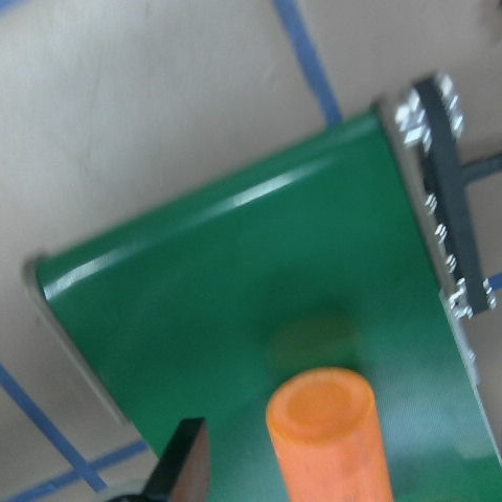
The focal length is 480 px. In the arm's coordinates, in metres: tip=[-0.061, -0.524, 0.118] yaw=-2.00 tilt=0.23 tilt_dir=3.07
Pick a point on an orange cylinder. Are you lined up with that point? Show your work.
Orange cylinder: pixel (323, 426)
Where the gripper would land: (332, 345)
Offset right in the image ≈ -0.006 m
Offset up in the image ≈ -0.020 m
Image right, in the arm's axes = (cos(yaw), sin(yaw)) = (cos(-2.00), sin(-2.00)) = (-0.416, -0.909)
Image up, in the arm's axes = (-sin(yaw), cos(yaw)) = (0.909, -0.416)
Move = offset right × image right + offset up × image up = -0.006 × (-0.416, -0.909) + (-0.020) × (0.909, -0.416) = (-0.016, 0.014) m
Goal = tip + move = (-0.061, -0.524) + (-0.016, 0.014) = (-0.077, -0.510) m
Distance to move = √((-0.016)² + 0.014²) = 0.021 m
Lined up (within 0.02 m)? 0.021 ≥ 0.02, so no
